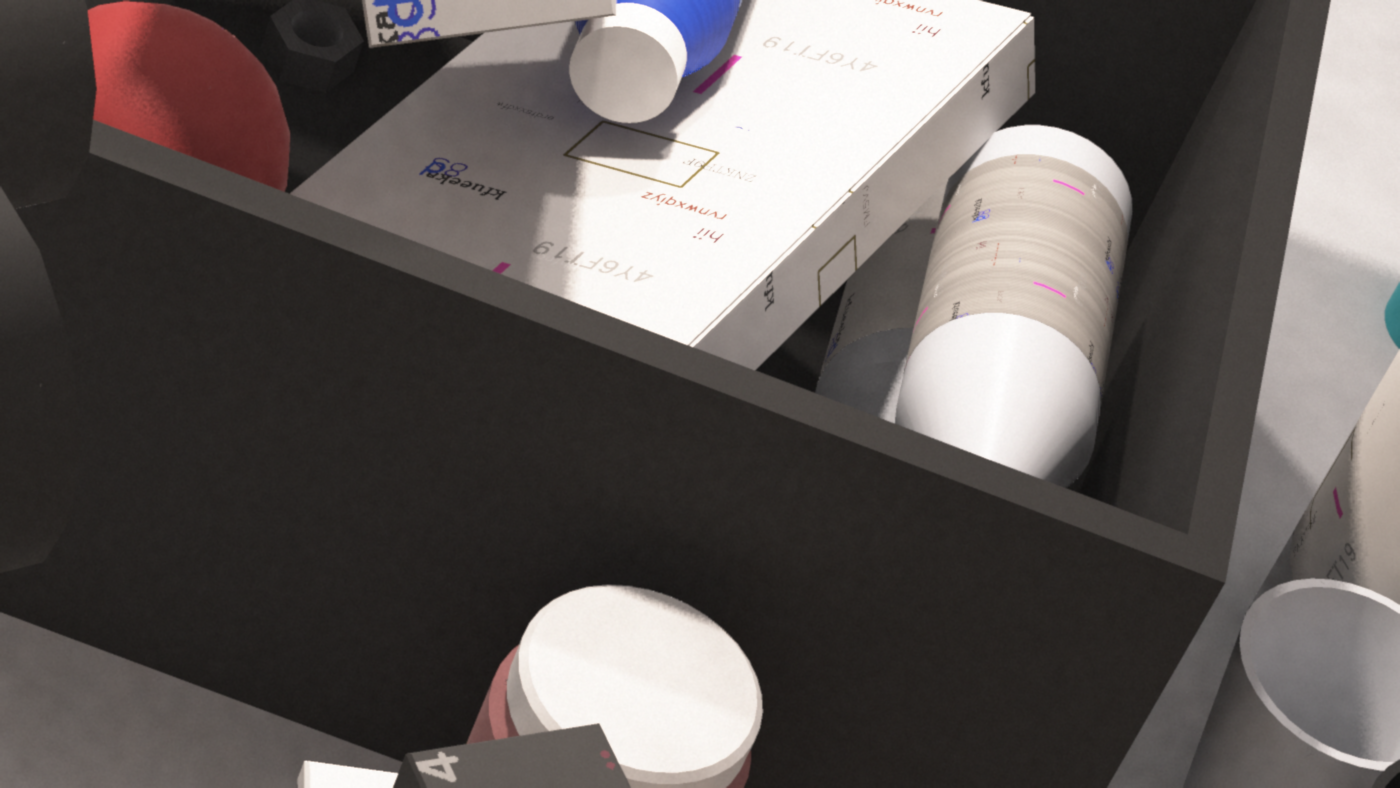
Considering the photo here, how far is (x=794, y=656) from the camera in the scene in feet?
3.822

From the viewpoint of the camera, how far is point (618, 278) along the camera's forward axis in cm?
119.8

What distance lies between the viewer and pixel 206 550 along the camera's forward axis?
3.888 feet

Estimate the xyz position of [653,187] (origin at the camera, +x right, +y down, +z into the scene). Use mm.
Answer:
(-13, -56, 1234)

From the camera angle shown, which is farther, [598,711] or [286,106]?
[286,106]

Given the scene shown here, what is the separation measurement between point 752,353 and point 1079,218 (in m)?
0.117

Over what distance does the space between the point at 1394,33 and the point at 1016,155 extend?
0.341m

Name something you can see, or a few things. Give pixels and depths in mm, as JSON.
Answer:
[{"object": "bottle", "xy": [1020, 303], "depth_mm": 1222}]

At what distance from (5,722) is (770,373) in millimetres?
283

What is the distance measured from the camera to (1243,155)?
126.5 cm

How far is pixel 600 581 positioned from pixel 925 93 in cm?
19.0

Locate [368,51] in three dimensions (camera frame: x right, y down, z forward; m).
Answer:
(-0.103, -0.107, 1.411)

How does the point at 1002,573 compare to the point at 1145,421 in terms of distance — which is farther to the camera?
the point at 1145,421

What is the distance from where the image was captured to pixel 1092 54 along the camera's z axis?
4.529 feet

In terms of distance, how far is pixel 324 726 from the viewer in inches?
48.06

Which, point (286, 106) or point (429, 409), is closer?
point (429, 409)

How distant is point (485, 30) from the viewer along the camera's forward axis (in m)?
1.129

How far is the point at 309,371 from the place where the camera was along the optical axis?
1.134m
